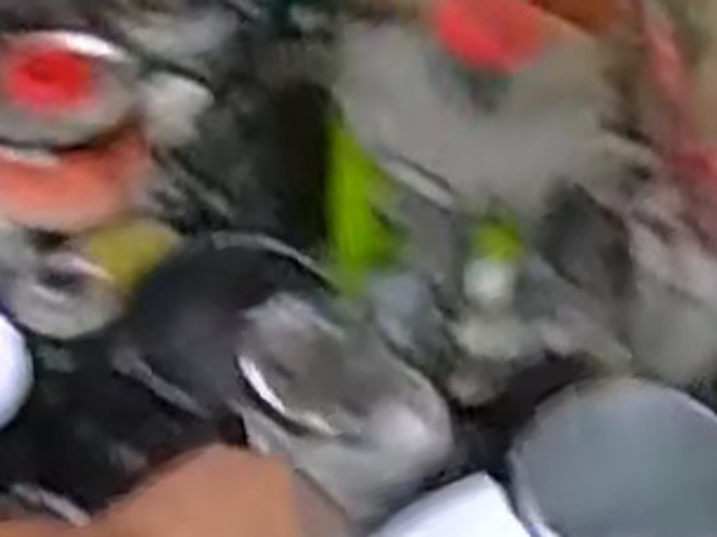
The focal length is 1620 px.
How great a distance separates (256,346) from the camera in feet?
2.751

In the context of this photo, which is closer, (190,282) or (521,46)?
(521,46)

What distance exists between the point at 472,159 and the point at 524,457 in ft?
0.676

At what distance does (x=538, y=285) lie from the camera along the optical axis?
1061 mm

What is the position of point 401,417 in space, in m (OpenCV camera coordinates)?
(0.021, 0.075, 0.818)

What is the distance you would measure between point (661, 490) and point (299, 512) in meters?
0.300

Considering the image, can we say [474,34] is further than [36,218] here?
No

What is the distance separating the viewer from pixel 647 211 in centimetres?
100.8

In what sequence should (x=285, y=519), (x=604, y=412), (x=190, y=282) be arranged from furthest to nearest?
(x=190, y=282) → (x=604, y=412) → (x=285, y=519)

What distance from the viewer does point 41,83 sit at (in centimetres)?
92.2

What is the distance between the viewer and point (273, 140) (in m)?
1.051

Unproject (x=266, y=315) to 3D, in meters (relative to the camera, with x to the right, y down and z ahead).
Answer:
(-0.047, 0.024, 0.832)

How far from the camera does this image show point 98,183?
91.6cm

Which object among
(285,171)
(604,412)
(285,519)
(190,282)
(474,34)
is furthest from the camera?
(285,171)

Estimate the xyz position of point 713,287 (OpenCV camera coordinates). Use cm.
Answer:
(20.2, 1.1, 92.0)

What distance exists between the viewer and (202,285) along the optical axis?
0.933 meters

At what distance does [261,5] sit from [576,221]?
0.267 metres

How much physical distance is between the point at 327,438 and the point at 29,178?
25.0cm

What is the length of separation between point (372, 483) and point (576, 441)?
119 millimetres

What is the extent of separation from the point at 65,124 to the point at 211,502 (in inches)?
13.68

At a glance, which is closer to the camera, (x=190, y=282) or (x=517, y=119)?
(x=517, y=119)

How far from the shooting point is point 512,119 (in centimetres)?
72.5

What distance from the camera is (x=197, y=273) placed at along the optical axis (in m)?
0.932
